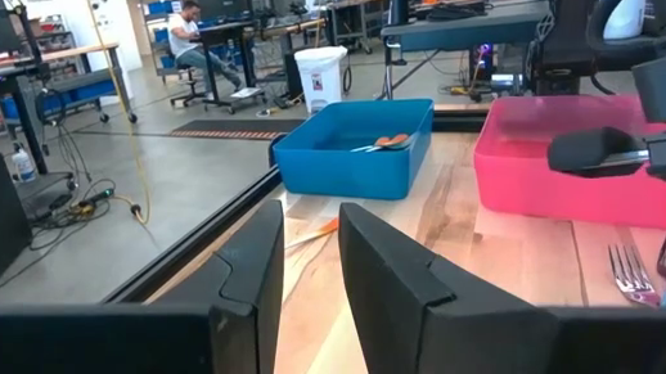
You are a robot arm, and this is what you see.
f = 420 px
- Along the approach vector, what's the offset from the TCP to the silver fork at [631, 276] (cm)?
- 18.2 cm
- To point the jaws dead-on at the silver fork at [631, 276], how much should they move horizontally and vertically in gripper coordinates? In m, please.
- Right: 0.280 m, then down: 0.158 m
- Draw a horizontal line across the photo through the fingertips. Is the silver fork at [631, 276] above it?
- No
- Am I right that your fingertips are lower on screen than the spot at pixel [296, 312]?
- No
